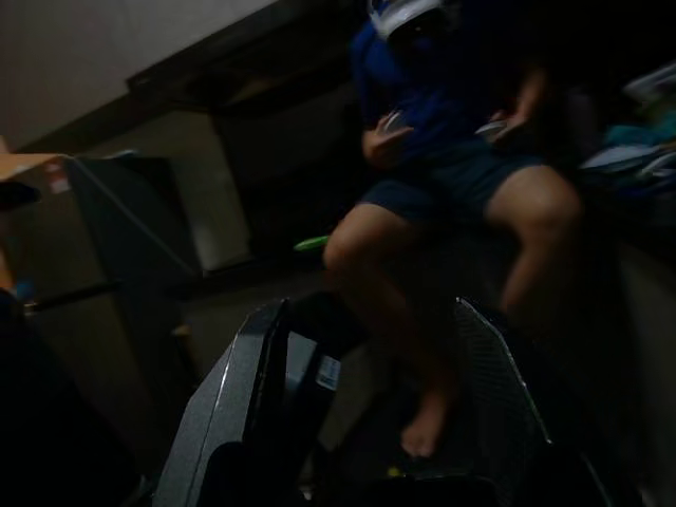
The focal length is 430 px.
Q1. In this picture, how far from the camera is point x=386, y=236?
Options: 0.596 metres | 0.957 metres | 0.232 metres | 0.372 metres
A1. 0.957 metres

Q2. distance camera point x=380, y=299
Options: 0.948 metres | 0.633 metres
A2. 0.948 metres

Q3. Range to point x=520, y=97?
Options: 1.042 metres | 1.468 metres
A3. 1.042 metres

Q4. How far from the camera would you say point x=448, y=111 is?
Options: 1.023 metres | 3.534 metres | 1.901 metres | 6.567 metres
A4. 1.023 metres

